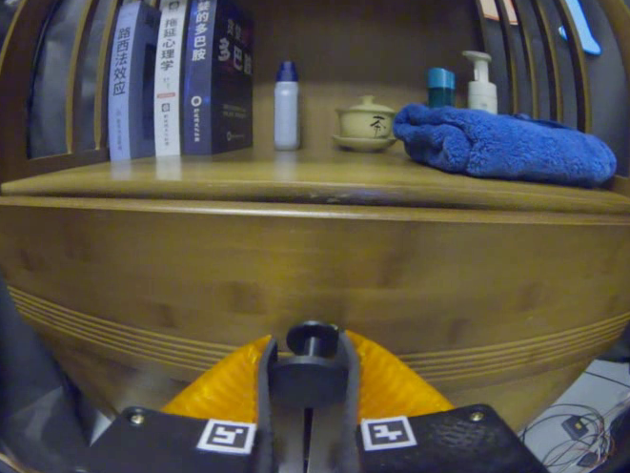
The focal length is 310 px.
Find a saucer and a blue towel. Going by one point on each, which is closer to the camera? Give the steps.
Saucer: pixel (353, 142), depth: about 38.0 cm
Blue towel: pixel (476, 142), depth: about 17.9 cm
Comparison: 17.9 < 38.0
Answer: blue towel
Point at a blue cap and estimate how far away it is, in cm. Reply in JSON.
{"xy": [441, 78], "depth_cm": 36.0}
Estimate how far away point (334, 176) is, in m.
0.170
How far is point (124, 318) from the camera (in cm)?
15.7
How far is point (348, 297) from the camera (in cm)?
13.8
